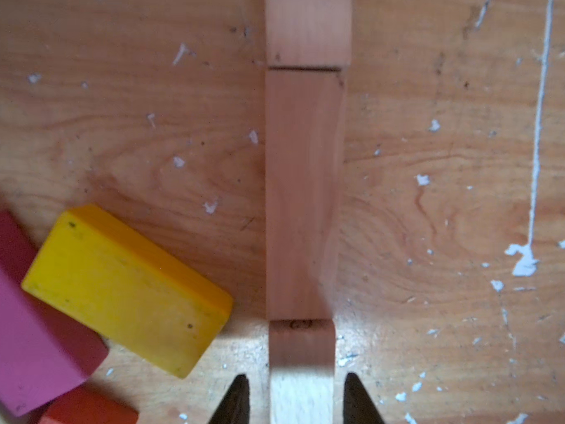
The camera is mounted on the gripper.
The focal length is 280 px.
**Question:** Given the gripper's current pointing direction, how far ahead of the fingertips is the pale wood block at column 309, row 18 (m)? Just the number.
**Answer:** 0.03

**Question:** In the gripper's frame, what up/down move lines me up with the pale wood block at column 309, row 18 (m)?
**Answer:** up 0.10

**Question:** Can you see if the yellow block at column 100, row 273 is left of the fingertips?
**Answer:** Yep

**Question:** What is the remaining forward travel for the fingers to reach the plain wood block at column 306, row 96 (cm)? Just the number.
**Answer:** 3

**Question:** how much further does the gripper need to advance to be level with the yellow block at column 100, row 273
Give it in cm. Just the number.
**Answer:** 1

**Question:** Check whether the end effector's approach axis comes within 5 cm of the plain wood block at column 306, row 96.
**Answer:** Nope

